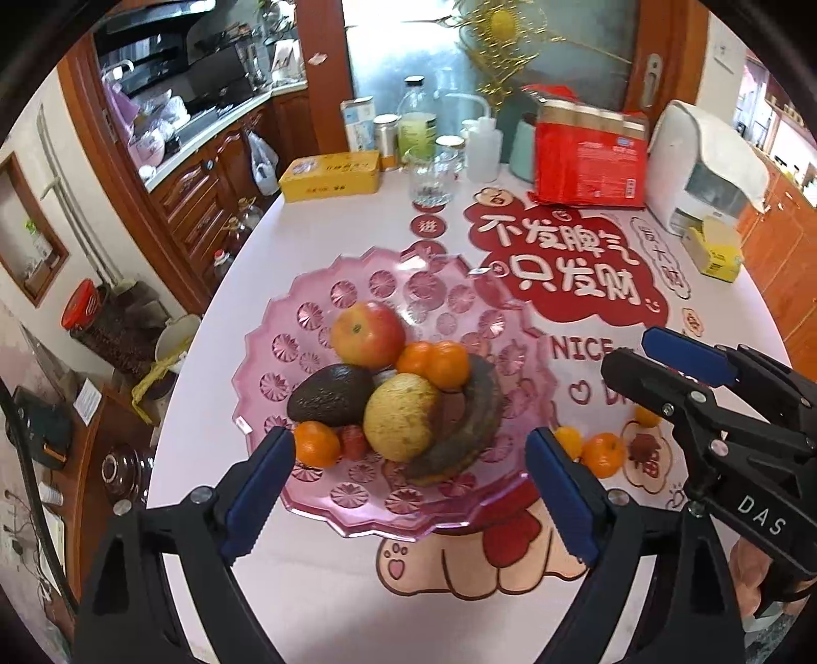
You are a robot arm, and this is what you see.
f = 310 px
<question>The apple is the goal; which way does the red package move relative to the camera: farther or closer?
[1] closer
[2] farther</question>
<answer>1</answer>
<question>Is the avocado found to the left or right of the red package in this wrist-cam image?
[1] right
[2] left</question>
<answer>2</answer>
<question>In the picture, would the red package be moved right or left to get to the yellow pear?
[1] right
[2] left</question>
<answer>2</answer>
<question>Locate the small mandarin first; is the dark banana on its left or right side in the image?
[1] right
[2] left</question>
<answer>1</answer>
